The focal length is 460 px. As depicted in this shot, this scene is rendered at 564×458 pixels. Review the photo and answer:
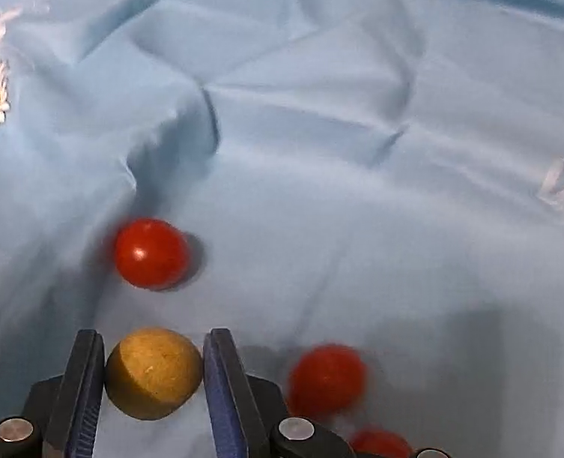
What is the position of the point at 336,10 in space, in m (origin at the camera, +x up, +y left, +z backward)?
(0.164, -0.050, -0.325)

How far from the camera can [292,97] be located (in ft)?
0.765

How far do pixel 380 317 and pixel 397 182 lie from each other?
7.0cm

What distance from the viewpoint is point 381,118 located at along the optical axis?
22.1 cm

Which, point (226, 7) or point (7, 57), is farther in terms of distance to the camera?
point (226, 7)

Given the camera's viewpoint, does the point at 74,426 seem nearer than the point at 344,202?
Yes

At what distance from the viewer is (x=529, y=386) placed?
0.562 feet

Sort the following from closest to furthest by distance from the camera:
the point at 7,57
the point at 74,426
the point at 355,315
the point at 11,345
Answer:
the point at 74,426, the point at 11,345, the point at 355,315, the point at 7,57

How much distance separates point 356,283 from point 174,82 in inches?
5.57

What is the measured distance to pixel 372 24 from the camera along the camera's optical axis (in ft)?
0.938

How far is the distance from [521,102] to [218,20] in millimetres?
233

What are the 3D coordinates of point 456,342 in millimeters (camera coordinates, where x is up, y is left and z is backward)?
(-47, -77, -185)

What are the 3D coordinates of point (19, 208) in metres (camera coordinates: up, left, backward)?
(0.012, 0.141, -0.221)

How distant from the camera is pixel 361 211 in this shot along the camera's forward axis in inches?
8.84

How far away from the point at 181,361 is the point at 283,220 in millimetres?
121

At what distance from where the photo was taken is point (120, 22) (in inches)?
13.00

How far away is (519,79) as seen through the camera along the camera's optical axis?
294mm

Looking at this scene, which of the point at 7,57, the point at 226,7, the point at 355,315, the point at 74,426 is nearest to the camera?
the point at 74,426

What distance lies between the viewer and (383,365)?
0.589ft

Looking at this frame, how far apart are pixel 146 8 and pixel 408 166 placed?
265 millimetres

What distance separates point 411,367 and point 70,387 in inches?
5.40

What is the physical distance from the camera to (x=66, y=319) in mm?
169

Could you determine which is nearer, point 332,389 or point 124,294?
point 332,389
